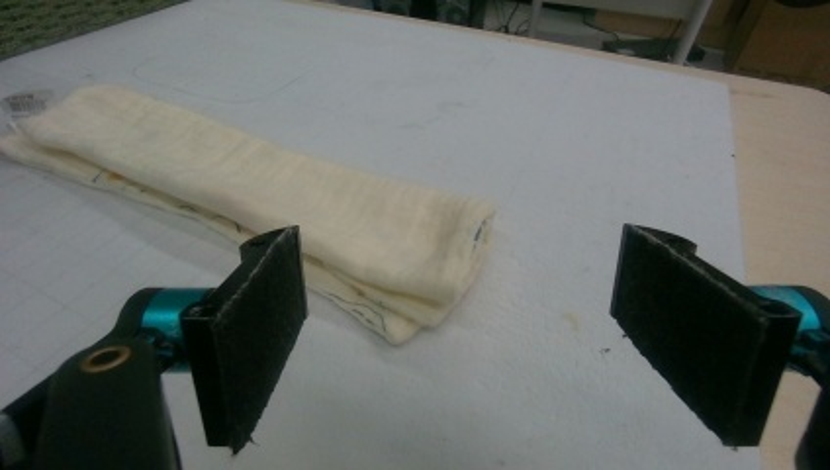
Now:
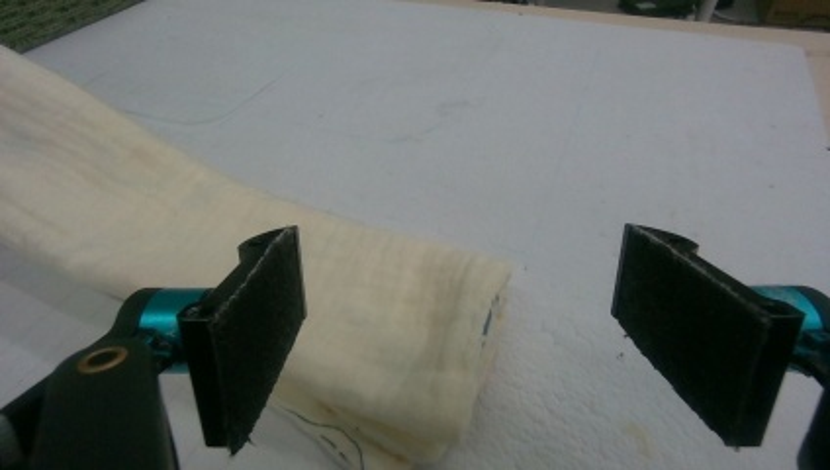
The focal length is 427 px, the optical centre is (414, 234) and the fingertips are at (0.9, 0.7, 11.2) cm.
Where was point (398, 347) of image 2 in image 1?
[413, 252]
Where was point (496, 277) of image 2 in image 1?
[485, 208]
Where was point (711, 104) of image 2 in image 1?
[653, 119]
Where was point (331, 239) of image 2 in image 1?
[364, 184]
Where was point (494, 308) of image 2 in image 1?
[483, 227]
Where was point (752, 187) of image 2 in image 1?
[673, 176]
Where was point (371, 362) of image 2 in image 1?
[393, 259]
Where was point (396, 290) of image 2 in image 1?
[412, 218]
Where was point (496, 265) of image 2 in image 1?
[484, 203]
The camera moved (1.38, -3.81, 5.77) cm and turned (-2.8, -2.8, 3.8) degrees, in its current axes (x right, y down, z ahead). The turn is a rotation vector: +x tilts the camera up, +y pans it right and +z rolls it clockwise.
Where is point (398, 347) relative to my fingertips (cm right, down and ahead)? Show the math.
Same point in image 1: (413, 252)
Lens distortion: small
Corrected for the turn = (413, 252) rotated by (2.8, 2.8, -3.8) degrees = (434, 230)
Disparity in y = 230 − 347 = -117 px
Pixels from centre = 230 − 234 = -4 px
Depth = (focal length × move down − pixels from centre × move ahead) ÷ disparity = (427 × (-3.81) − (-4) × 5.77) ÷ (-117) = (-1626.87 − (-23.08)) ÷ (-117) = -1603.79 ÷ (-117) = 13.7 cm
Right of the camera = (x − centre x) × depth ÷ focal length = (398 − 414) × 13.7 ÷ 427 = -0.5 cm
Down from the camera = (y − centre y) × depth ÷ focal length = (347 − 234) × 13.7 ÷ 427 = 3.6 cm
From the fingertips = (right, down, depth) − fingertips = (-0.5, 3.6, 13.7) − (0.9, 0.7, 11.2) = (-1.4, 2.9, 2.5) cm
Between the fingers? no
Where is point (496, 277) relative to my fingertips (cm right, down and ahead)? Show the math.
Same point in image 1: (485, 208)
Lens distortion: small
Corrected for the turn = (485, 208) rotated by (2.8, 2.8, -3.8) degrees = (504, 181)
Disparity in y = 181 − 277 = -96 px
Pixels from centre = 181 − 234 = -53 px
Depth = (focal length × move down − pixels from centre × move ahead) ÷ disparity = (427 × (-3.81) − (-53) × 5.77) ÷ (-96) = (-1626.87 − (-305.81)) ÷ (-96) = -1321.06 ÷ (-96) = 13.8 cm
Right of the camera = (x − centre x) × depth ÷ focal length = (496 − 414) × 13.8 ÷ 427 = 2.7 cm
Down from the camera = (y − centre y) × depth ÷ focal length = (277 − 234) × 13.8 ÷ 427 = 1.4 cm
From the fingertips = (right, down, depth) − fingertips = (2.7, 1.4, 13.8) − (0.9, 0.7, 11.2) = (1.8, 0.7, 2.6) cm
Between the fingers? no
